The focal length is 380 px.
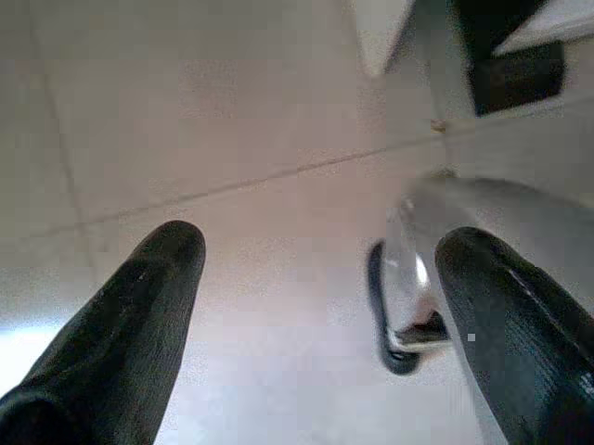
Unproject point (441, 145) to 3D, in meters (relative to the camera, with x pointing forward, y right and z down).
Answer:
(0.551, 0.206, -0.112)

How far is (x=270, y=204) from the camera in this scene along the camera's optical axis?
1.861 feet

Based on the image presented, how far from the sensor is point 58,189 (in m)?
0.58

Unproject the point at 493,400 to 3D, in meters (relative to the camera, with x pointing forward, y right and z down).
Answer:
(0.079, 0.041, 0.038)

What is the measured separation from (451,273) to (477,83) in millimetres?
514

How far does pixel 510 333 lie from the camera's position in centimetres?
7.1

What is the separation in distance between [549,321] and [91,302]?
79mm

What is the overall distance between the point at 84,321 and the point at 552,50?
63.5 cm

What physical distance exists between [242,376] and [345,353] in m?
0.16

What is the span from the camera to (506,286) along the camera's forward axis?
0.07 metres

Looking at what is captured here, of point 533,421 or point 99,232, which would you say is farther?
point 99,232

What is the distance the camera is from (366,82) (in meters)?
0.56

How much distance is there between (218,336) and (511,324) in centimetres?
55.6

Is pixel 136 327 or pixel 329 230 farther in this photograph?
pixel 329 230

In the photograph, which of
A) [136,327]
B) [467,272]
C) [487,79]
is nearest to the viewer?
[136,327]

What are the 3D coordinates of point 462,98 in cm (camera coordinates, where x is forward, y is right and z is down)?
(55.0, 23.8, -18.0)

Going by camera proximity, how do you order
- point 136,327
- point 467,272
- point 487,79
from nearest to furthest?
point 136,327 < point 467,272 < point 487,79

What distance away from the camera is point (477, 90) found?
0.52 m

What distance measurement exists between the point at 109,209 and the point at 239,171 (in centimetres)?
21.0

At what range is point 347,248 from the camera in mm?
562

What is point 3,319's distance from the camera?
1.948 feet

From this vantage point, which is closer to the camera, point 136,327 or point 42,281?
point 136,327

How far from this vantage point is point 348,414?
1.861ft
